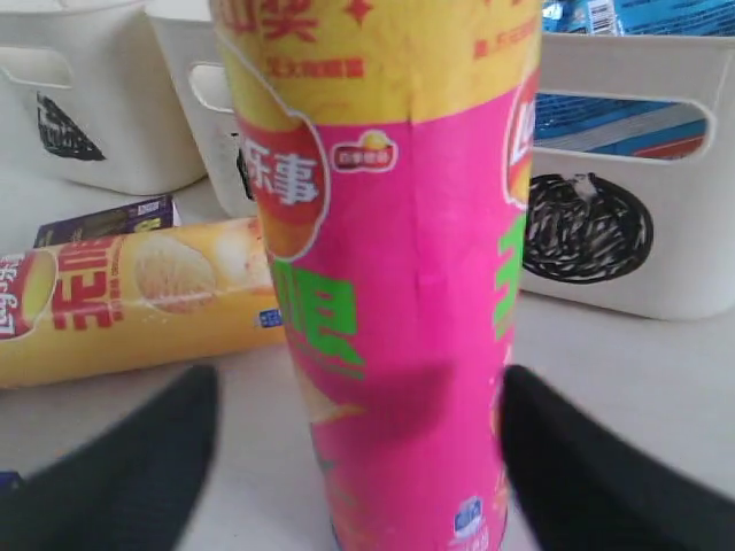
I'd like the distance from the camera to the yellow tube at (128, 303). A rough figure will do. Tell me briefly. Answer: Somewhere near 26 cm.
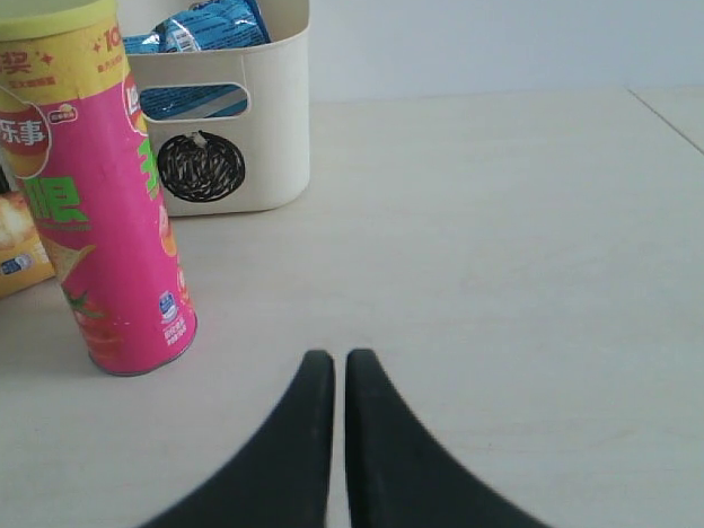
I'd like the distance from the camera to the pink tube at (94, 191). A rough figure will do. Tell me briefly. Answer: Somewhere near 26 cm.
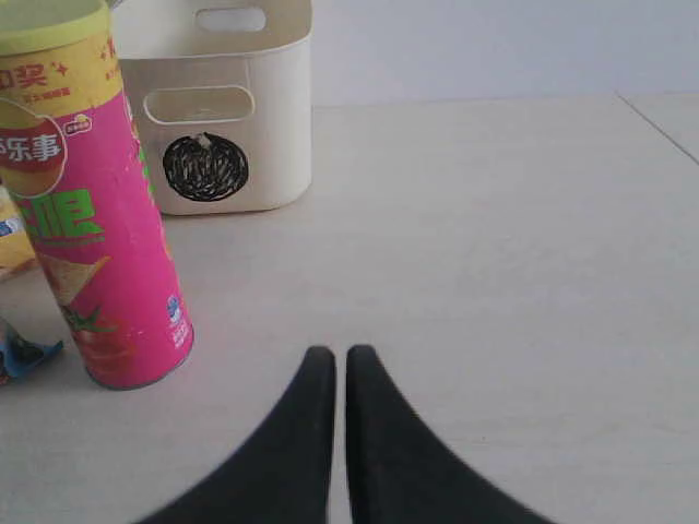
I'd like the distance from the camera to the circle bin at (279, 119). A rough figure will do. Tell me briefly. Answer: Somewhere near 42 cm.
